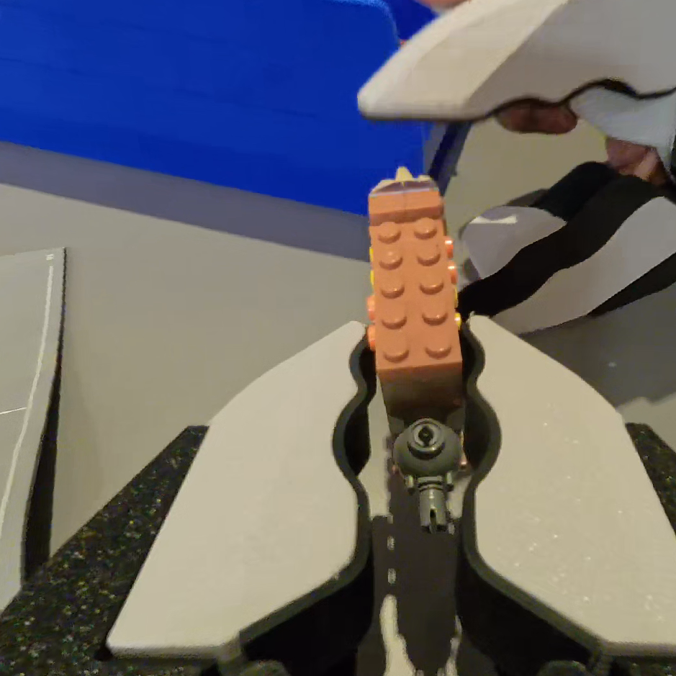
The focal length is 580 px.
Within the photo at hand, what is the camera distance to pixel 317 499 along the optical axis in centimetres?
8.1

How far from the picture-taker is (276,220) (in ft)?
0.97

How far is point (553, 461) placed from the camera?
8.2cm

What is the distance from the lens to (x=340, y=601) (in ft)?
0.23

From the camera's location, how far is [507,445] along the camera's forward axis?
0.281 ft

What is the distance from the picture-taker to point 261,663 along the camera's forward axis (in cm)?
6.1

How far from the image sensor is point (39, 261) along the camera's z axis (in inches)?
10.98

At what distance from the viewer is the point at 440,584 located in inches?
6.83
